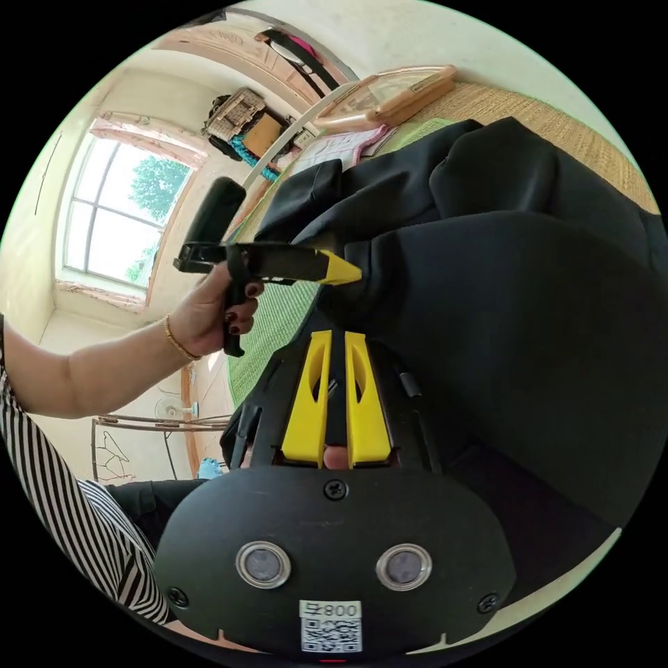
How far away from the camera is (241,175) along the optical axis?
2312mm

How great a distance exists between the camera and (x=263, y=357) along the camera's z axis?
512 mm

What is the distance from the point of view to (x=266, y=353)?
50.6 cm

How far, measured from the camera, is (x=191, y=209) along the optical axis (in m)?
2.331
